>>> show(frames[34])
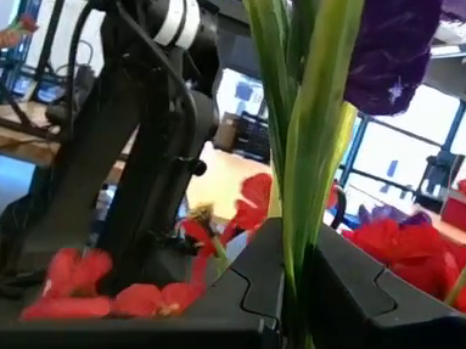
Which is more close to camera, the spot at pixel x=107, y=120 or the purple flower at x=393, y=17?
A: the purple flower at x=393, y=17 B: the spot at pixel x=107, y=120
A
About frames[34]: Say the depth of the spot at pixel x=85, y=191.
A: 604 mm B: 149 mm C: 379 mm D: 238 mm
C
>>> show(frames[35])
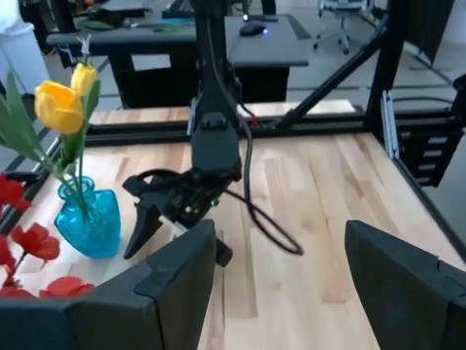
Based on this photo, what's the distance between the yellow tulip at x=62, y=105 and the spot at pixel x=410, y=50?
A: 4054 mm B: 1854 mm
A
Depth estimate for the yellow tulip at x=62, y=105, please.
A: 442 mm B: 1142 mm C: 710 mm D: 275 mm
D
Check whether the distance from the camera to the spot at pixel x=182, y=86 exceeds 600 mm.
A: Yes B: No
A
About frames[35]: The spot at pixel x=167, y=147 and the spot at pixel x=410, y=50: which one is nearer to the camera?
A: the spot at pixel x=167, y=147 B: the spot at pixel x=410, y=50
A
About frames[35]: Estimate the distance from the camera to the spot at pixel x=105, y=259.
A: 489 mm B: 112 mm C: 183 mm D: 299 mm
A
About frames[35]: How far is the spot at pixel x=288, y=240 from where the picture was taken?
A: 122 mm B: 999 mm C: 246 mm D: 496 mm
D
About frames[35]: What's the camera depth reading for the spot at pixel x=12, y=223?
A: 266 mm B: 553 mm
B
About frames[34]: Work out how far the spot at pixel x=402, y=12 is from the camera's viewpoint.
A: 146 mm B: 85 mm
B
